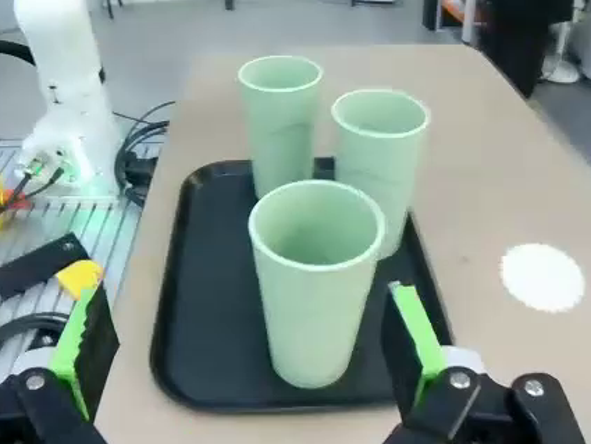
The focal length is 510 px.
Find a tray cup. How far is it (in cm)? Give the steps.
Location: (390, 171)
Edge pixels: (335, 173), (416, 173)
Apparent span = 416 - 335 = 81 px
Physical span ~ 7.4 cm
Depth = focal length * physical span / apparent span = 510 * 7.4 / 81 = 46.6 cm
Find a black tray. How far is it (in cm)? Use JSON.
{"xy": [210, 359], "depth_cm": 41.4}
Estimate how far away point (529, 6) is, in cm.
186.7
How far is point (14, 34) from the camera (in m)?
3.957
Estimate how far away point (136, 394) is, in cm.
39.0
